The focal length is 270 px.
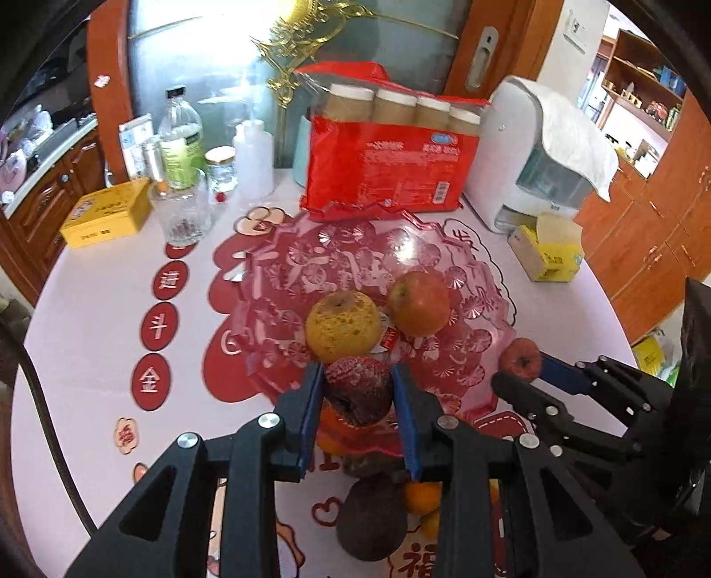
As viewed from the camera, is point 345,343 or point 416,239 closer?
point 345,343

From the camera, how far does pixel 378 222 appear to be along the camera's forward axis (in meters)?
0.326

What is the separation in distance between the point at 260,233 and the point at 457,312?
27.9 cm

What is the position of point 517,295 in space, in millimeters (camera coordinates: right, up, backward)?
(258, 9, -376)

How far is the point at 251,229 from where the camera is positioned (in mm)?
361

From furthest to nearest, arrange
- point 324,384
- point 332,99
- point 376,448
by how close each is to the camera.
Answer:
point 332,99 > point 376,448 > point 324,384

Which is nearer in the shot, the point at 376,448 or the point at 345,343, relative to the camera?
the point at 376,448

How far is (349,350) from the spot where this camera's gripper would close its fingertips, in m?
0.099

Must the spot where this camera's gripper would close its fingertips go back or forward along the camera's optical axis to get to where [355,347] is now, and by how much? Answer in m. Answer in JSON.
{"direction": "forward", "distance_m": 0.100}

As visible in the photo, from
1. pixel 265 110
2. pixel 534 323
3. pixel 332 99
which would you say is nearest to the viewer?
pixel 332 99

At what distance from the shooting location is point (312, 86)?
9.88 inches

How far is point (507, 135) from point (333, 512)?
0.548m

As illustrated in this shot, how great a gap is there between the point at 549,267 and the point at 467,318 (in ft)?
0.761

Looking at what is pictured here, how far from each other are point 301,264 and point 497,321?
8.68 inches

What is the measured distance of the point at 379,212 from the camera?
32.1cm

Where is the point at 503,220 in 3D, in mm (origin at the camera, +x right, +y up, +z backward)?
(274, 148, -429)

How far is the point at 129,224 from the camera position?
30.6cm

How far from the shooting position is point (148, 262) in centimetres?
30.0

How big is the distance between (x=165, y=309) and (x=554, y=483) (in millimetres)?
358

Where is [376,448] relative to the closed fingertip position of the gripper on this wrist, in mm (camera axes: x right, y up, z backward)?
(16, -66, -38)

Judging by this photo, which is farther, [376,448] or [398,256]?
[398,256]

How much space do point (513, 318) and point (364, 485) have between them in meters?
0.305

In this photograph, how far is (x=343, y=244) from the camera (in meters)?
0.321

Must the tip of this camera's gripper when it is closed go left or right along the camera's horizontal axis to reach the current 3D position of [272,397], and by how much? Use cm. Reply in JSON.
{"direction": "left", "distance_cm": 5.7}

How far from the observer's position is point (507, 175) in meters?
0.361

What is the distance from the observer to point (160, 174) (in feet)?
1.134

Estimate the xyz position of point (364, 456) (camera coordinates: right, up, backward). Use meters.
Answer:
(0.008, -0.109, -0.171)
